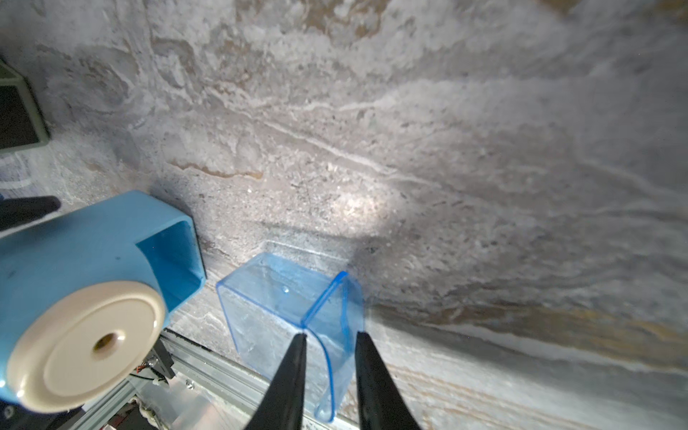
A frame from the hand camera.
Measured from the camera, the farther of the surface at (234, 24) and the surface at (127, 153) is the surface at (127, 153).
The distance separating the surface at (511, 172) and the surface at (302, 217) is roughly 7 cm.
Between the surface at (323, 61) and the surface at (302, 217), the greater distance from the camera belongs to the surface at (302, 217).
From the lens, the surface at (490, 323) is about 8 cm away.
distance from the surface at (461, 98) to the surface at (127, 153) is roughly 18 cm
